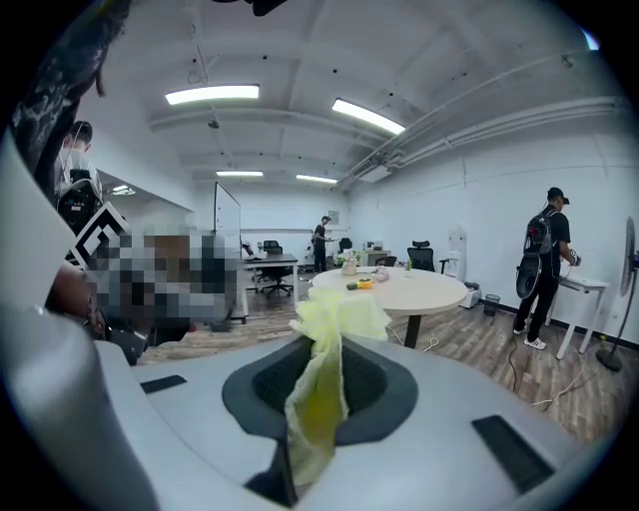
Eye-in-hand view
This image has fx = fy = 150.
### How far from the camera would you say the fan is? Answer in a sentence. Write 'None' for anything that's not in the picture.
The distance between the lens and the fan is 0.80 metres.

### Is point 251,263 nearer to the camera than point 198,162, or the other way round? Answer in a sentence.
For point 198,162 versus point 251,263, closer to the camera is point 251,263.

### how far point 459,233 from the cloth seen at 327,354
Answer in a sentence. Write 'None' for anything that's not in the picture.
Taking depth into account, point 459,233 and the cloth seen at 327,354 are 3.31 metres apart.

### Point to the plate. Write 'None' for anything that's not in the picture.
None

